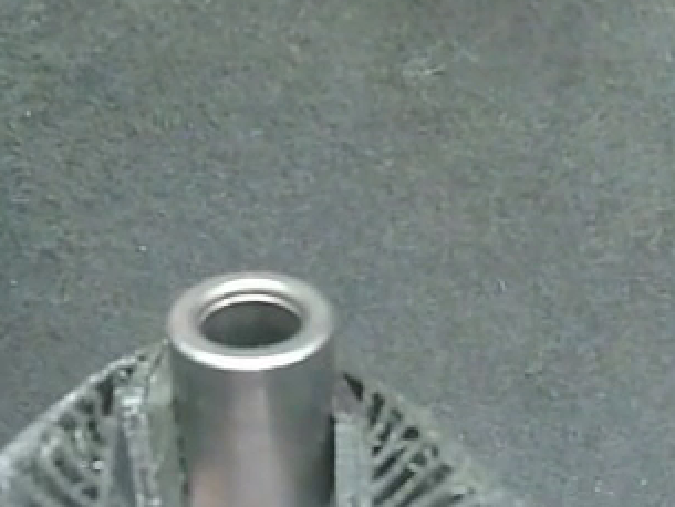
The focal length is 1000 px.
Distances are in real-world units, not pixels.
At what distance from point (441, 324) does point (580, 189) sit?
3.9cm

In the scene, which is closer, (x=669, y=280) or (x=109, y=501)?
(x=109, y=501)

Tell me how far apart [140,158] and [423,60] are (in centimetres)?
6.4

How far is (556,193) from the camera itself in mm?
209

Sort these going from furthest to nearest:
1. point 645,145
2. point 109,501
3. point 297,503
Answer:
point 645,145
point 297,503
point 109,501

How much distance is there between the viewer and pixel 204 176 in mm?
216

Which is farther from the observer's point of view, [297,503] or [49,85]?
[49,85]

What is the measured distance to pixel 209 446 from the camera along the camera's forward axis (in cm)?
11.7

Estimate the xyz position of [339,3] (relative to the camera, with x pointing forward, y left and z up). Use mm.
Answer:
(213, 0, 53)

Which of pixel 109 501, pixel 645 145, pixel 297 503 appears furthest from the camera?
pixel 645 145

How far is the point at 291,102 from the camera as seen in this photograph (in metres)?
0.214

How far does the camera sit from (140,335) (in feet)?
0.714

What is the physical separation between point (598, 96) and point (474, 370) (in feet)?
0.201

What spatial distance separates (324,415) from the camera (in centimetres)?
11.8

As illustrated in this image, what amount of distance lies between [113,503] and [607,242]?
5.30 inches

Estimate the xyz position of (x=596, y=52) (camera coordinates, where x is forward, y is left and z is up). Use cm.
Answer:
(20.8, -5.2, 4.1)

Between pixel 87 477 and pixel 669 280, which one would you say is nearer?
pixel 87 477

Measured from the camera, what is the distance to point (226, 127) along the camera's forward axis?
0.215 metres

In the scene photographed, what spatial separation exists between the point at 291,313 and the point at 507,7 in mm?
112

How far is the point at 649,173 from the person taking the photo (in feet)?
0.681

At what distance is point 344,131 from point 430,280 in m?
0.036

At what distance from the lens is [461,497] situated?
103 mm

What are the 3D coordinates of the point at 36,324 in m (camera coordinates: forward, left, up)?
(0.220, 0.067, -0.016)
